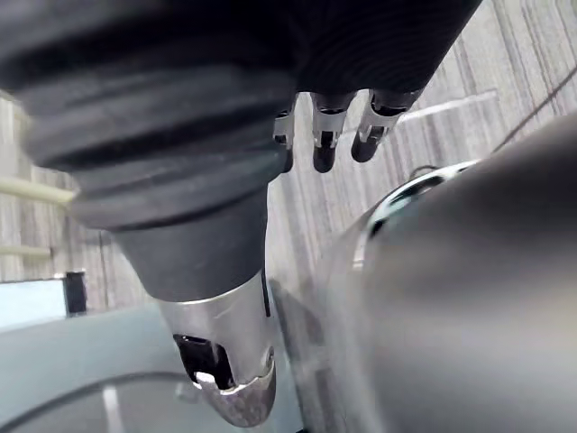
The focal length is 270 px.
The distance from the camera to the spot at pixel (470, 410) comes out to 3.5 inches.
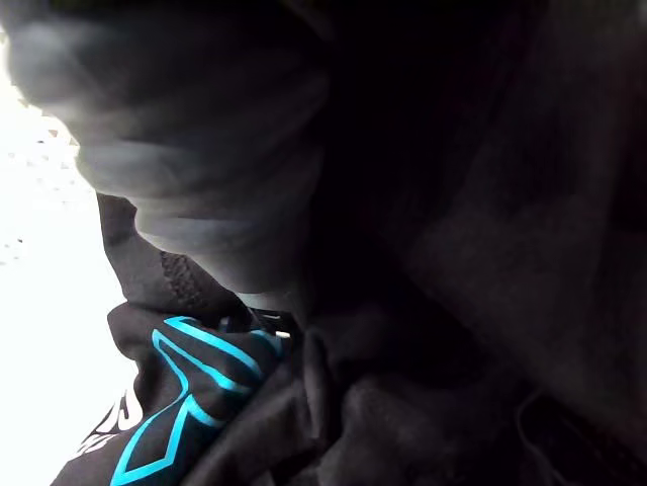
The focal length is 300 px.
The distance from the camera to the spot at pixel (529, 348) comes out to 2.9 inches.
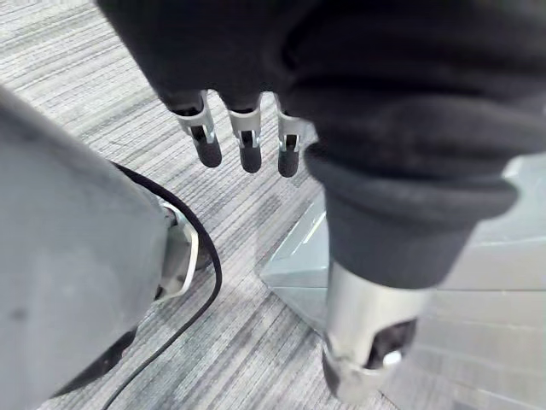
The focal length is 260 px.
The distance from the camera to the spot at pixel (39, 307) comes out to 3.6 inches.
